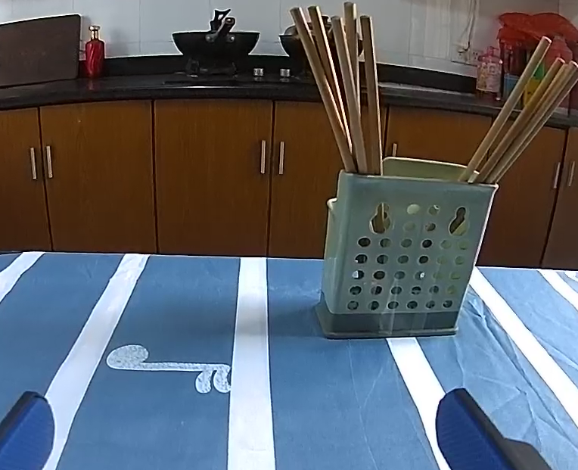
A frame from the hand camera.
> Need to know how much deeper the spot at <413, 9> is than the spot at <365, 90>. I need it in m. Return JSON.
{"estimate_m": 1.58}
> Which one is more in the foreground, the spot at <212, 111> or the spot at <87, 367>? Return JSON.
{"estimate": "spot at <87, 367>"}
> Which is nearest the camera out of the spot at <235, 247> and the spot at <554, 19>? Return JSON.
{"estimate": "spot at <235, 247>"}
